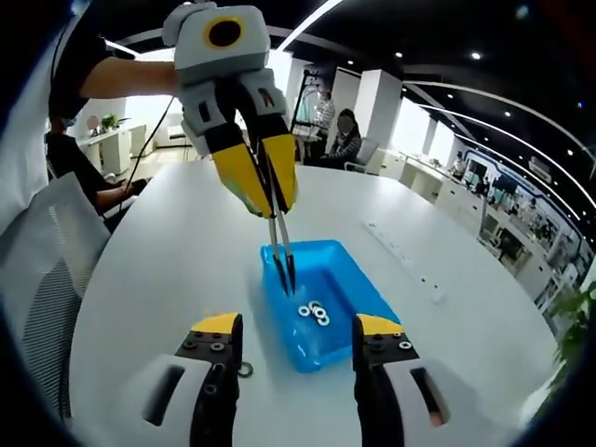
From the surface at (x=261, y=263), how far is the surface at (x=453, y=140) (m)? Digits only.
6.95
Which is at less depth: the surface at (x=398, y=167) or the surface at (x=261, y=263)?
surface at (x=261, y=263)
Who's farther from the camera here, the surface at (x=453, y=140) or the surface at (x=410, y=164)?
surface at (x=453, y=140)
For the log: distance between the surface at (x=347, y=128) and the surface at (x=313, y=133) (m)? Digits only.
0.46
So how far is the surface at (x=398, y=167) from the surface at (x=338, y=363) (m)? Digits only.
3.22
